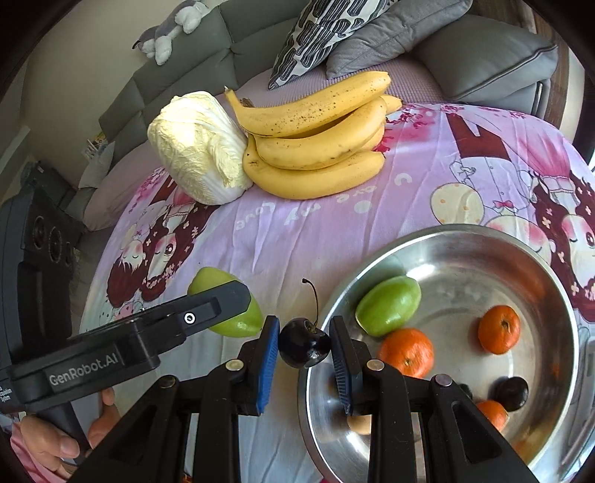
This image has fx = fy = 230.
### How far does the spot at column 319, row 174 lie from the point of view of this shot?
243 millimetres

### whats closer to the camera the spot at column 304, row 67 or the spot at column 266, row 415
The spot at column 266, row 415

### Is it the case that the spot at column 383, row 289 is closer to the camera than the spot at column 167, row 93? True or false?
True

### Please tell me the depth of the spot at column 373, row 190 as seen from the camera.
235 millimetres

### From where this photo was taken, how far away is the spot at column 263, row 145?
236 millimetres

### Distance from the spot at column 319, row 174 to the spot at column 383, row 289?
151 millimetres

